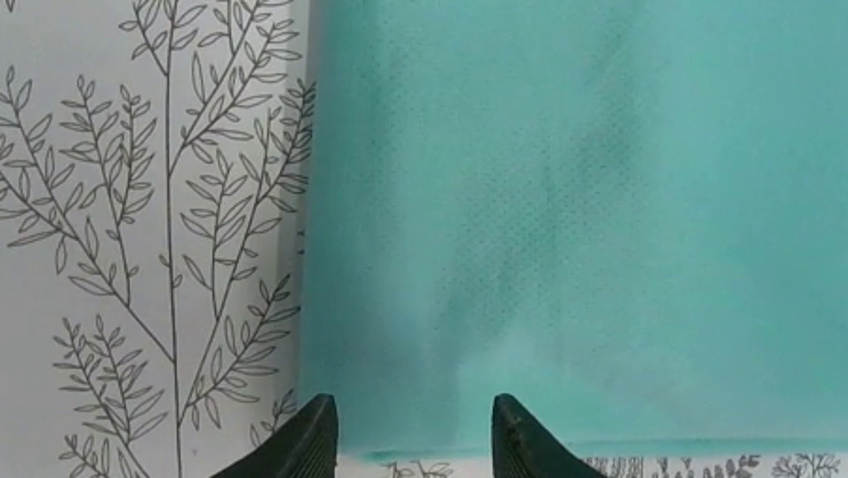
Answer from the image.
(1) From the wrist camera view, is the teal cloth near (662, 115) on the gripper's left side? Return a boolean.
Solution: False
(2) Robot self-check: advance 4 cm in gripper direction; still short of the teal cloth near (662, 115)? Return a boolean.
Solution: True
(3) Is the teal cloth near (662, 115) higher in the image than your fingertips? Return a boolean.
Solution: True
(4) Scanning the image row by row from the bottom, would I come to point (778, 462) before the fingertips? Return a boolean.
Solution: True
